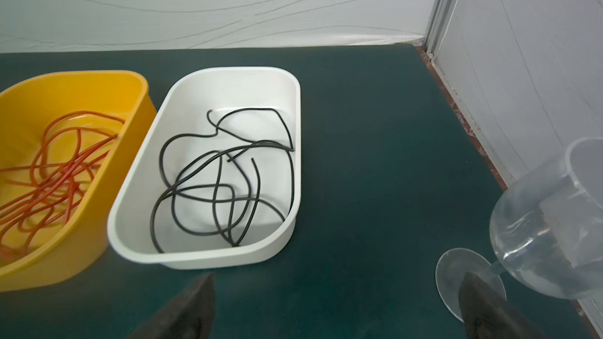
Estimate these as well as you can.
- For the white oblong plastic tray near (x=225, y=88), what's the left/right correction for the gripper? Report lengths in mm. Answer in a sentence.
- Centering the tool tip on the white oblong plastic tray near (x=225, y=88) calls for a sideways translation of 157 millimeters to the left.
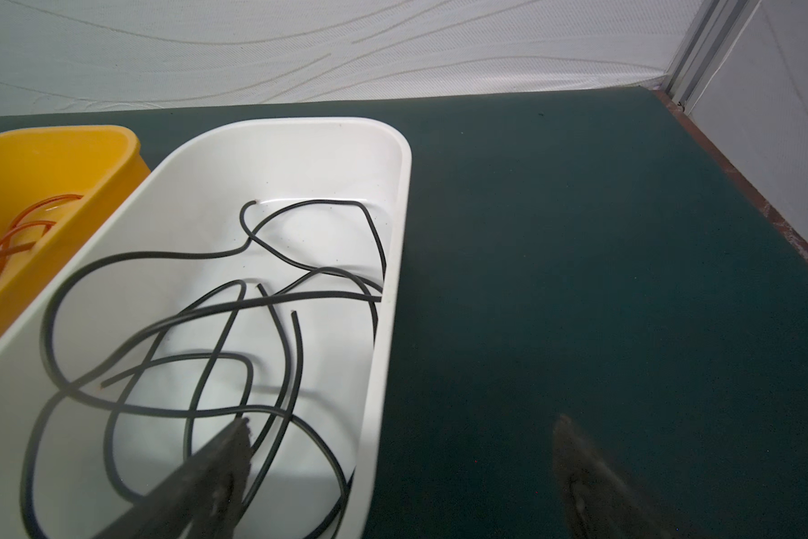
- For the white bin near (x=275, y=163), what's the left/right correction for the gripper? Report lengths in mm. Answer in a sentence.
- Centering the tool tip on the white bin near (x=275, y=163) calls for a sideways translation of 94 millimeters to the left.
